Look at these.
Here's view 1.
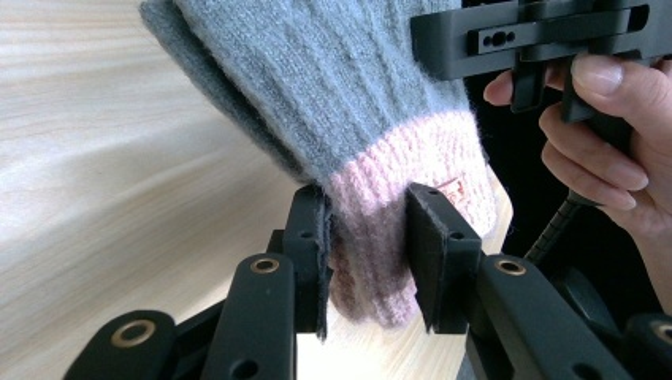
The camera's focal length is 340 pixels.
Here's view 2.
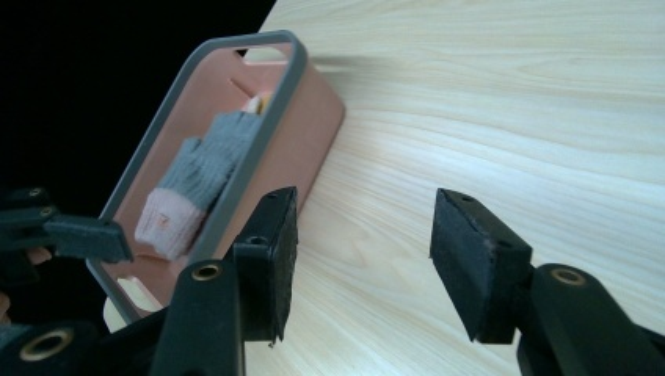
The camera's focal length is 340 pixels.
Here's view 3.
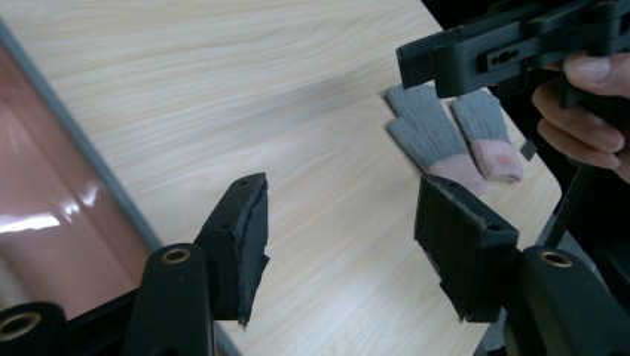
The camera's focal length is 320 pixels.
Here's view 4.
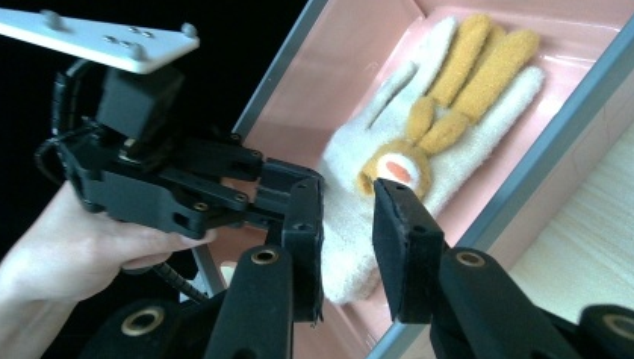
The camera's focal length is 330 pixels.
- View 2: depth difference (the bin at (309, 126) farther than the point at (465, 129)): 42 millimetres.
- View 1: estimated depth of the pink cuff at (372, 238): 95 millimetres.
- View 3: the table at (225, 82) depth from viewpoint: 285 millimetres.
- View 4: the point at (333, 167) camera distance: 228 millimetres.
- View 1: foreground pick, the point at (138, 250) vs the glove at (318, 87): The glove at (318, 87).
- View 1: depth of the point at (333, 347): 196 millimetres.
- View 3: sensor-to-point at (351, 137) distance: 329 millimetres.
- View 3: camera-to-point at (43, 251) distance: 181 millimetres.
